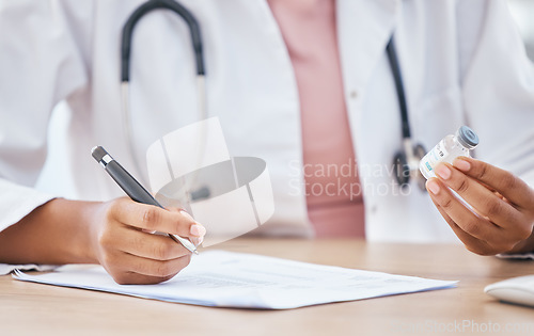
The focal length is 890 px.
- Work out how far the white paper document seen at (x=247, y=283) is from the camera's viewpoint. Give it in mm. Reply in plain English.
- Relative to the camera, the white paper document seen at (x=247, y=283) sits at a depth of 679 mm.
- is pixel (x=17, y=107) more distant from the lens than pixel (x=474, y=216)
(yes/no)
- yes
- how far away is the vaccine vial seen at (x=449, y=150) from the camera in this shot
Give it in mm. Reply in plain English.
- The camera's distance to the vaccine vial seen at (x=449, y=150) comes out to 686 mm.
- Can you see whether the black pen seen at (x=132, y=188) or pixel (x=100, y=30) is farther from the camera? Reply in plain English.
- Out of the black pen seen at (x=132, y=188) and pixel (x=100, y=30), the one further from the camera is pixel (x=100, y=30).
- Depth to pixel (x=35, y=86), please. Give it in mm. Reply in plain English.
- The depth of pixel (x=35, y=86) is 949 mm.
